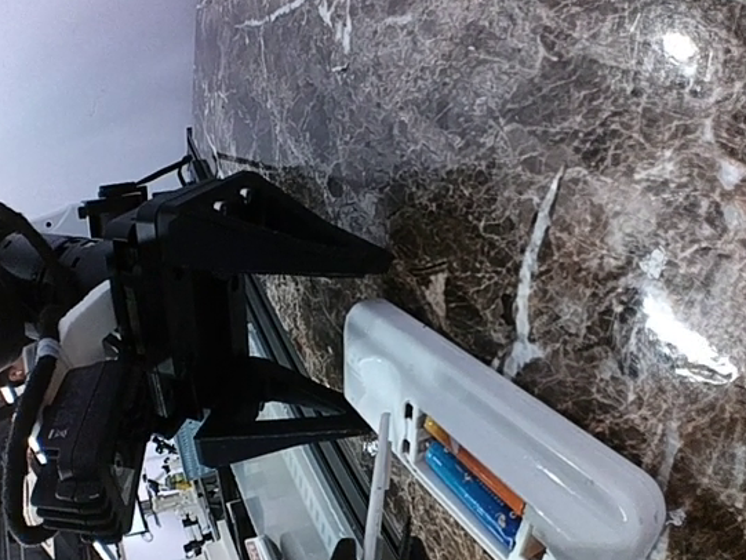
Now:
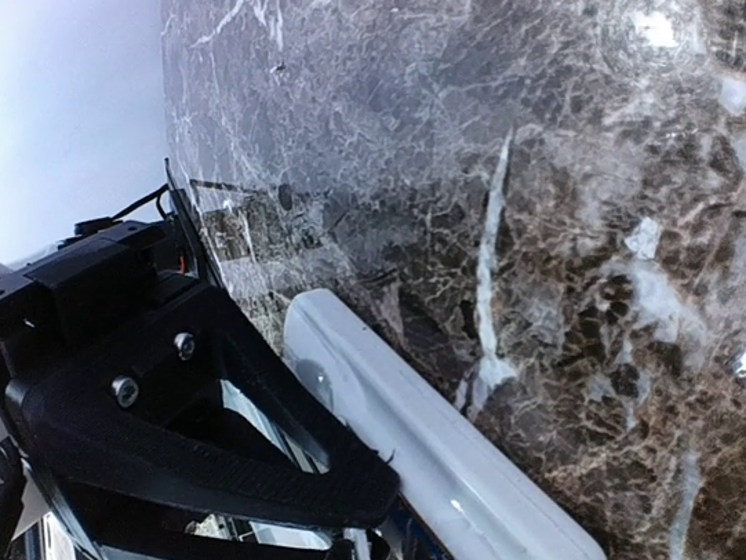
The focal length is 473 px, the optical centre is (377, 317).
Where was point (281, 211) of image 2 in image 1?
[329, 197]
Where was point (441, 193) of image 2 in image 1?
[496, 207]
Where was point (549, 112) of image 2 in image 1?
[594, 161]
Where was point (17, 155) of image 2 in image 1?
[41, 112]
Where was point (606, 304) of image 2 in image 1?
[620, 307]
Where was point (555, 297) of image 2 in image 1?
[581, 298]
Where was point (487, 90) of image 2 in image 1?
[546, 133]
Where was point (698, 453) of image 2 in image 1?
[678, 421]
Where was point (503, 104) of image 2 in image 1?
[558, 147]
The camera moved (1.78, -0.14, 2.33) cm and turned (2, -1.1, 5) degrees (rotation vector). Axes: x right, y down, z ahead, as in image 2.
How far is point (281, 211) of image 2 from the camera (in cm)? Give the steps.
Same point in image 1: (329, 197)
Lens distortion: small
Corrected for the turn = (329, 197) rotated by (-2, 1.1, -5) degrees = (329, 219)
Disparity in x = 329 - 281 = 48 px
Pixels from centre = 329 - 377 = -48 px
Depth = (focal length × move right - pixels from centre × move ahead) / disparity = (473 × 1.78 - (-48) × 2.33) / 48 = (841.94 - (-111.84)) / 48 = 953.78 / 48 = 19.9 cm
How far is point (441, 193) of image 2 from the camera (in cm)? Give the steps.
Same point in image 1: (496, 207)
Lens distortion: small
Corrected for the turn = (496, 207) rotated by (-2, 1.1, -5) degrees = (495, 213)
Disparity in x = 495 - 441 = 54 px
Pixels from centre = 495 - 377 = 118 px
Depth = (focal length × move right - pixels from centre × move ahead) / disparity = (473 × 1.78 - 118 × 2.33) / 54 = (841.94 - 274.94) / 54 = 567 / 54 = 10.5 cm
